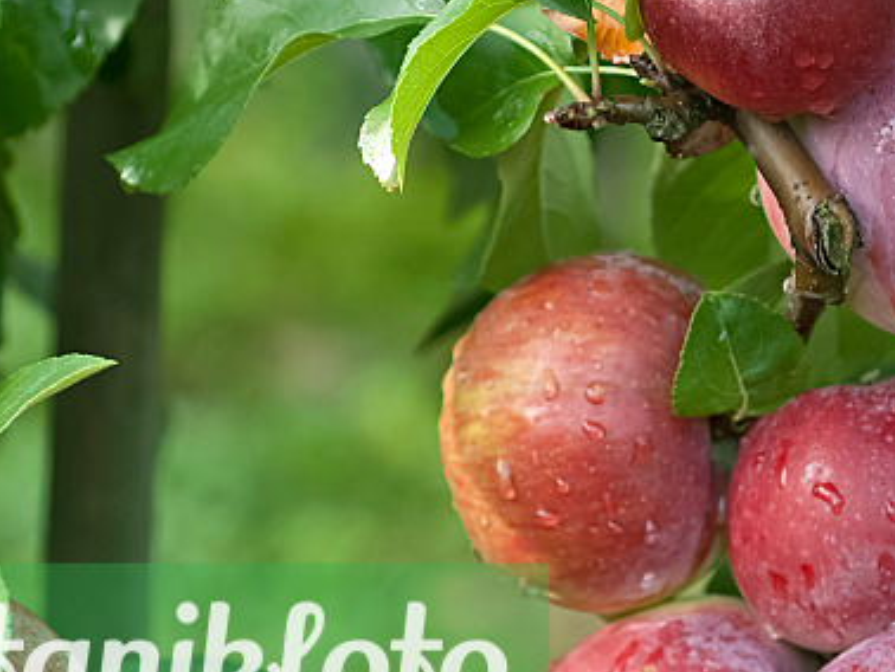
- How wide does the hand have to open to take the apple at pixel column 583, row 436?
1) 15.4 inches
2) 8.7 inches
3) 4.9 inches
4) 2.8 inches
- 4) 2.8 inches
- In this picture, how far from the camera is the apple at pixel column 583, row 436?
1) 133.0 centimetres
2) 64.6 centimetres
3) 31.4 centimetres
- 2) 64.6 centimetres
